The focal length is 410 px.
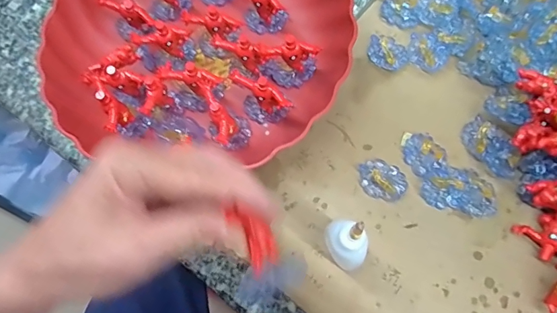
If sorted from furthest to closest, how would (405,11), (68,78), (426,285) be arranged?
1. (405,11)
2. (68,78)
3. (426,285)

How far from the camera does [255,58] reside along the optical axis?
13.00 inches

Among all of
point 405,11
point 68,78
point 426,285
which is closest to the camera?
point 426,285

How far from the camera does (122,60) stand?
0.342m

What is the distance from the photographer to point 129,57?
0.344 m

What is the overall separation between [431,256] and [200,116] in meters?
0.215

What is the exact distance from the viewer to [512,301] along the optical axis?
0.961ft

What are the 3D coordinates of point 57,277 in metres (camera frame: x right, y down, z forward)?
(-0.098, 0.054, 0.182)

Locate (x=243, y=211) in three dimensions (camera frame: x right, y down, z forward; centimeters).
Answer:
(-1.6, 2.5, 18.4)

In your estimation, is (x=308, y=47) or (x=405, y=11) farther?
(x=405, y=11)

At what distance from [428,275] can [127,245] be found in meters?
0.219

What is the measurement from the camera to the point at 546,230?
0.990 ft

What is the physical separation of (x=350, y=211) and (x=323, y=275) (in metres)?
0.053

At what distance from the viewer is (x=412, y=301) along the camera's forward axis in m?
0.296

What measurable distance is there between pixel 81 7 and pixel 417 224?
33.5 centimetres

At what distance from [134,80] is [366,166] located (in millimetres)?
197

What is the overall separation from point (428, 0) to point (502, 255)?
22.6 centimetres

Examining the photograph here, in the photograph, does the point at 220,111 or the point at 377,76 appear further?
the point at 377,76

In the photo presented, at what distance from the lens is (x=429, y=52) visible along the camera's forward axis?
0.355 m

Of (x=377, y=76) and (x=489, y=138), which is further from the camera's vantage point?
(x=377, y=76)

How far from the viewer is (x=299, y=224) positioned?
1.046 ft

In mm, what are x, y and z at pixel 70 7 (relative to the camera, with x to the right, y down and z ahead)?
(-178, -128, 351)

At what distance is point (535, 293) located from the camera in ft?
0.966
